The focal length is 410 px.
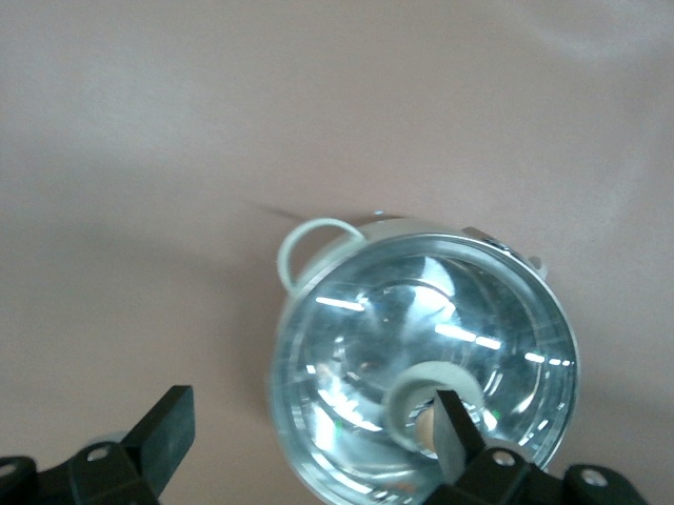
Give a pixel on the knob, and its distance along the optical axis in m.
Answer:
(420, 426), 0.249 m

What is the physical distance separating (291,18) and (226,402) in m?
0.408

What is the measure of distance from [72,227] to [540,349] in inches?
18.23

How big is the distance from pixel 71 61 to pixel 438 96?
367 millimetres

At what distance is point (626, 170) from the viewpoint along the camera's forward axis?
0.424m

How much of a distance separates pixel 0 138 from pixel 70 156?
6.9cm

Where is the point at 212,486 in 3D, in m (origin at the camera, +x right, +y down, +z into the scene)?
(-0.147, 0.264, 0.466)

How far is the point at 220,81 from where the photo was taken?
1.329 feet

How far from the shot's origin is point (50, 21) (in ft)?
1.294

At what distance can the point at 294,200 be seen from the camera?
0.422 meters

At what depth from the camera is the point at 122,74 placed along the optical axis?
0.402 metres

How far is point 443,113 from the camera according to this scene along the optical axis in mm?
413

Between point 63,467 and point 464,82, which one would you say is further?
point 464,82

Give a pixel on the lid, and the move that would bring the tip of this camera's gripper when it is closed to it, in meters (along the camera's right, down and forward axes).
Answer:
[421,317], offset (0.092, -0.002, 0.246)

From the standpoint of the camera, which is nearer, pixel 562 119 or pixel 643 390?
pixel 562 119

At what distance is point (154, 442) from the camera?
0.386 ft

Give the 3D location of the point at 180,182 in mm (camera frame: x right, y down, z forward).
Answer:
(-164, -77, 417)

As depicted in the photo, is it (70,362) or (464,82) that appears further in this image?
(70,362)

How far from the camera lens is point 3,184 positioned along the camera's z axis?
41.4cm
